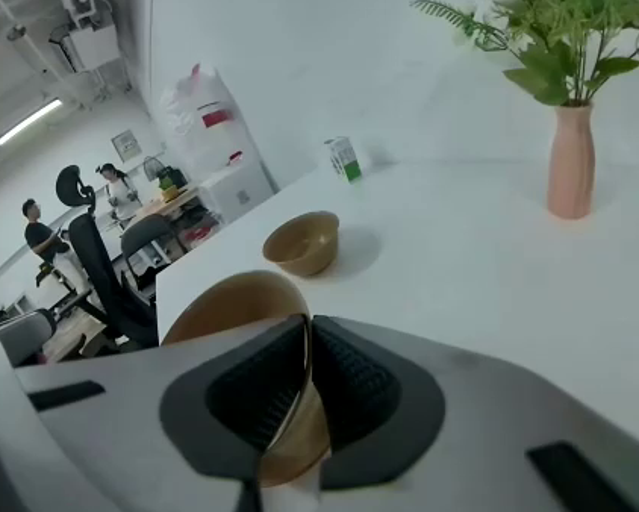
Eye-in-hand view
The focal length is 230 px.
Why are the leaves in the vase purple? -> The leaves in the vase are actually green, not purple.
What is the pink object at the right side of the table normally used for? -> Holding flowers or plants
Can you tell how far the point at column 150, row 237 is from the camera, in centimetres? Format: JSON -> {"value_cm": 145.4}
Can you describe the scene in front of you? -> My gripper is holding the rim of a tan bowl over a white table, with another tan bowl, a small white and green box and a pink vase of greenery further back. In the background on the left, two people are near black office chairs and a cluttered desk in a white-walled room.
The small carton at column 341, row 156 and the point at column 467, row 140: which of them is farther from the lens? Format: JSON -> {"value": "small carton at column 341, row 156"}
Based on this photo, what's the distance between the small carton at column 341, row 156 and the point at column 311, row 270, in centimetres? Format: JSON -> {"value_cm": 30.4}
